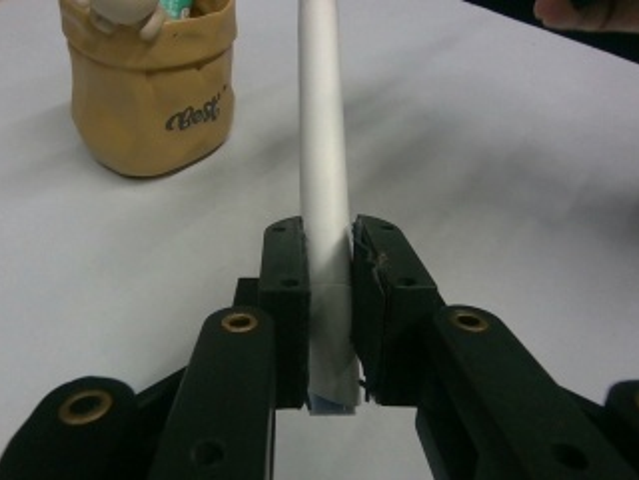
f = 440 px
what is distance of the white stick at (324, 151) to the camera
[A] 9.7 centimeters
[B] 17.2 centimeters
A
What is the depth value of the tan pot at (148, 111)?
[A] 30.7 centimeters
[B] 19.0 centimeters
B
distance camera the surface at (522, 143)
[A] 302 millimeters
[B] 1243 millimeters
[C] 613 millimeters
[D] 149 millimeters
A
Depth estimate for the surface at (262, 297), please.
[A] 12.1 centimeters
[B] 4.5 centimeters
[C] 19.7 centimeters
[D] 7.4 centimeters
D
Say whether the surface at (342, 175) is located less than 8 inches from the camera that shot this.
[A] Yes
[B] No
A
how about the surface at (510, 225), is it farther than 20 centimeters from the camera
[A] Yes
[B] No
A
